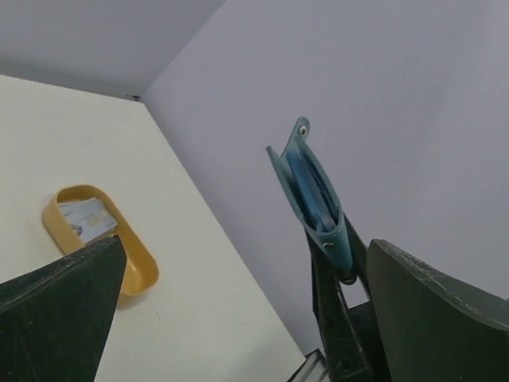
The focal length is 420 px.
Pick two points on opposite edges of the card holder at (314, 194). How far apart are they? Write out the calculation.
Actual size ≈ 10.4 cm
Opposite edges: (288, 138), (345, 282)
Apparent size = √((345 - 288)² + (282 - 138)²) = 155 px
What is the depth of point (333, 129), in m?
0.84
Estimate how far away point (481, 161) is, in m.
0.74
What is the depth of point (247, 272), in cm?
89.5
